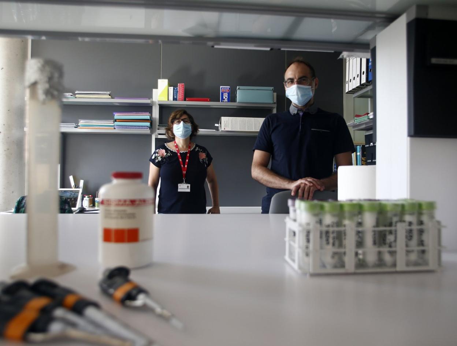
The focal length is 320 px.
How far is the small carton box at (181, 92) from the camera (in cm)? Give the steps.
Edges: (181, 83), (181, 101)
Physical size ≈ 20.0 cm
Apparent size = 101 - 83 = 18 px
Depth = focal length * physical size / apparent size = 320 * 20.0 / 18 = 355.6 cm
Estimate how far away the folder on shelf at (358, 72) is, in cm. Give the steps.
Edges: (358, 57), (358, 86)
Physical size ≈ 30.1 cm
Apparent size = 86 - 57 = 29 px
Depth = focal length * physical size / apparent size = 320 * 30.1 / 29 = 332.1 cm
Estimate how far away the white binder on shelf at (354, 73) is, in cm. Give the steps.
Edges: (354, 58), (354, 88)
Physical size ≈ 32.1 cm
Apparent size = 88 - 58 = 30 px
Depth = focal length * physical size / apparent size = 320 * 32.1 / 30 = 342.4 cm
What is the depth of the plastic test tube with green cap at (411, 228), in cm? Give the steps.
Edges: (411, 200), (409, 265)
Physical size ≈ 11.3 cm
Apparent size = sqrt((411 - 409)^2 + (265 - 200)^2) = 65 px
Depth = focal length * physical size / apparent size = 320 * 11.3 / 65 = 55.6 cm
